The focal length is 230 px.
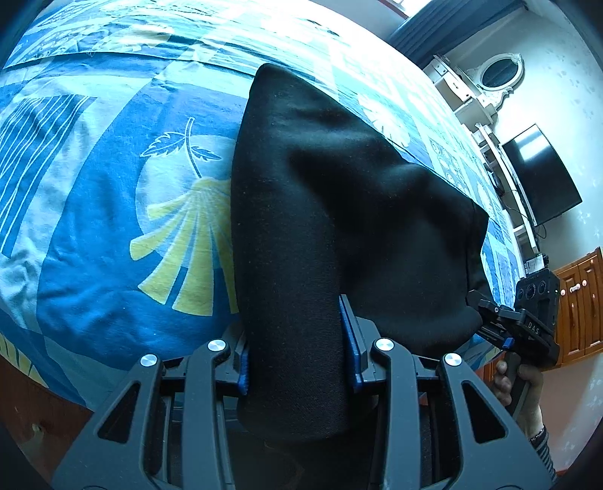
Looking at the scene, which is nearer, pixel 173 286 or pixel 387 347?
pixel 387 347

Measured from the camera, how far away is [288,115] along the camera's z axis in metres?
0.140

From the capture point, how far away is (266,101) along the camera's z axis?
140mm

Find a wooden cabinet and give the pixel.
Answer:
[580, 305]

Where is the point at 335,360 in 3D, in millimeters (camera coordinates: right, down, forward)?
(13, 45, 81)

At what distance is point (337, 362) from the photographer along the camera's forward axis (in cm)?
8.1

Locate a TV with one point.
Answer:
(539, 177)

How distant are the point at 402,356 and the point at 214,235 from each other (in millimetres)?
123

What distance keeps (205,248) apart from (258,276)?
6.0cm

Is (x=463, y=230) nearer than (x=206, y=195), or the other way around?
(x=206, y=195)

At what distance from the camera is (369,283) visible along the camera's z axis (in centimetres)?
14.8

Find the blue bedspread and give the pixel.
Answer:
[94, 264]

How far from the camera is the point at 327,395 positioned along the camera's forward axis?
72 millimetres

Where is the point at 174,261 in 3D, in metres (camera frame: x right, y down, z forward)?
(-0.074, 0.010, 0.121)

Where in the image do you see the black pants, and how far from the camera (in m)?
[339,211], 0.142 m

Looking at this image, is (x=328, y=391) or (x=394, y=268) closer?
(x=328, y=391)

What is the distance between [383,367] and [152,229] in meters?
0.139

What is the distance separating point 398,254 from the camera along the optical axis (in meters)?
0.161

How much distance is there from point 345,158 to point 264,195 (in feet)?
0.230

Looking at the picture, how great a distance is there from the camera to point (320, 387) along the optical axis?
0.241 feet

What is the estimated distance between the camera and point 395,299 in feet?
0.502
